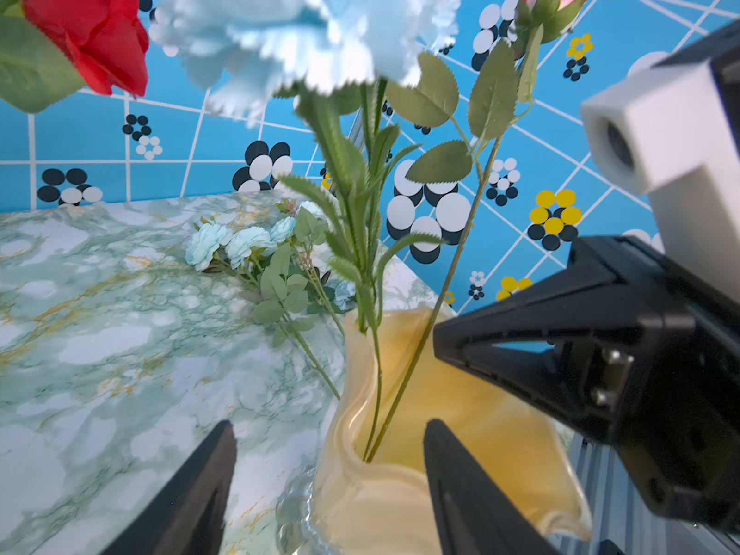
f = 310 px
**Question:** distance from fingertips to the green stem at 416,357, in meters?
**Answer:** 0.157 meters.

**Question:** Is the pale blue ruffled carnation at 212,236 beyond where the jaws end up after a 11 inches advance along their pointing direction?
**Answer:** Yep.

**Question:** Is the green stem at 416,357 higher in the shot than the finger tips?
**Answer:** Yep.

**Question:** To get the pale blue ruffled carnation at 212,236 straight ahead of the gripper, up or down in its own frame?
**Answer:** Down.

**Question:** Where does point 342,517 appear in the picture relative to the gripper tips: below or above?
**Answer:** Below.

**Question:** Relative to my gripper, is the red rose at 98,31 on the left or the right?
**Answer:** Left.

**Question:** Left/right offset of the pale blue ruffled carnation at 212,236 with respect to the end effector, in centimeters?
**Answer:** 16.7 centimeters left.

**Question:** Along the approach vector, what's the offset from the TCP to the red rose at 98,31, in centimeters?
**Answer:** 12.3 centimeters.

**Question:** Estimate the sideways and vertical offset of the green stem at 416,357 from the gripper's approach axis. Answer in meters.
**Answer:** 0.069 meters right, 0.079 meters down.

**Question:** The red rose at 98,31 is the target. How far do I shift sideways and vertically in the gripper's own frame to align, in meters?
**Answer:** 0.113 meters left, 0.114 meters up.

